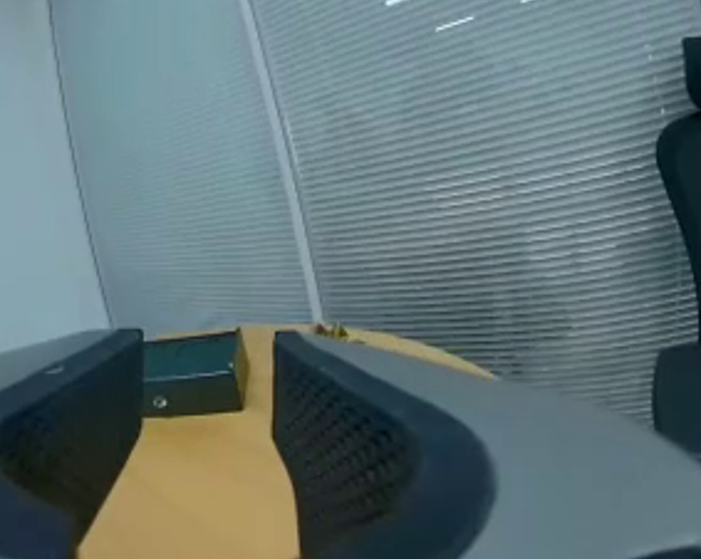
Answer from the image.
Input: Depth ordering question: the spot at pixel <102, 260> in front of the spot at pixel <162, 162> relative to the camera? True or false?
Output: false
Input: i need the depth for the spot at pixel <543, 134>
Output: 81.7 cm
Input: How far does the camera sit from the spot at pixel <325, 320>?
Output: 115.9 cm
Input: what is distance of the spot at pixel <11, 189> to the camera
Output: 119.4 cm
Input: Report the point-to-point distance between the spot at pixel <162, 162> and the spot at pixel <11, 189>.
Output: 83.6 cm
